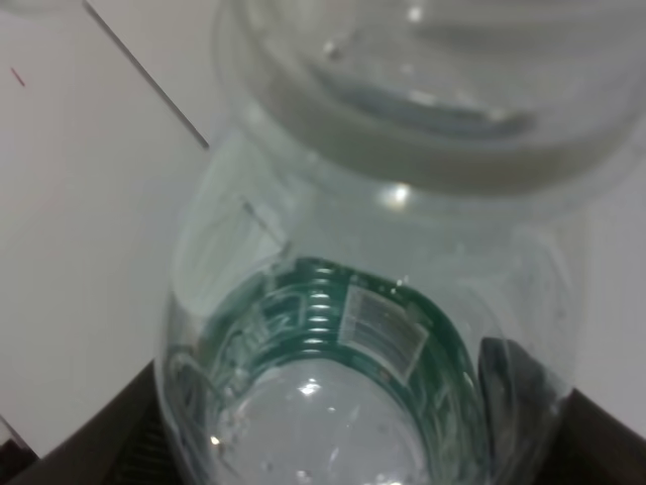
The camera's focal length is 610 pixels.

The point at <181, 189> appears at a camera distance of 321 mm.
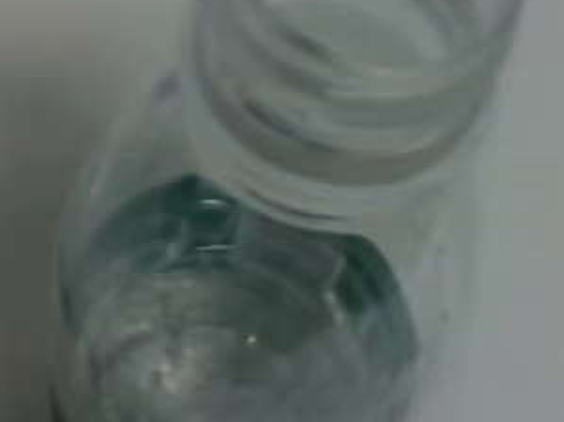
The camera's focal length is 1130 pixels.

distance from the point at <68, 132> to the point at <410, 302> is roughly 92 mm
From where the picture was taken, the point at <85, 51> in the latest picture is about 291 mm away.
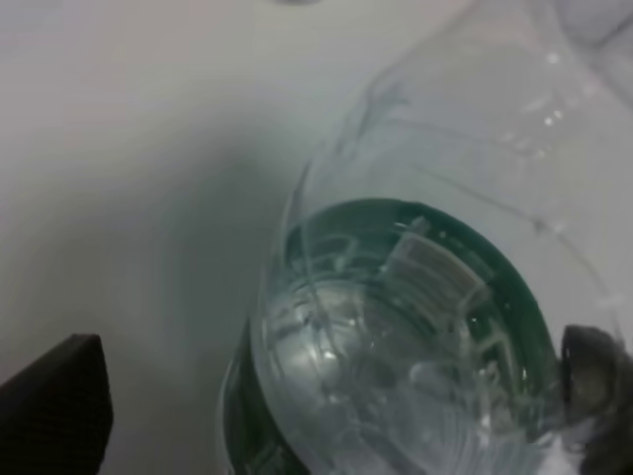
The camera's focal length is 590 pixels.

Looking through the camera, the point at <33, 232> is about 173 mm away.
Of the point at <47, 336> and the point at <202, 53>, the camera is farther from the point at <202, 53>.
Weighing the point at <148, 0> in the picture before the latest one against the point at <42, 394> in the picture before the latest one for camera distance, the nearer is the point at <42, 394> in the picture before the latest one.
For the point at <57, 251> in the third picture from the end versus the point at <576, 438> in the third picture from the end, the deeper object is the point at <57, 251> in the third picture from the end.
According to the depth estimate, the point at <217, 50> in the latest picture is 233 mm from the camera.
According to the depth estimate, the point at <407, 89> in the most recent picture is 254 mm from the camera.
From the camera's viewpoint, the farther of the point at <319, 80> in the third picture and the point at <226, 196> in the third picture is the point at <319, 80> in the third picture.
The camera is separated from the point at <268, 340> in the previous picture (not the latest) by 236 mm.
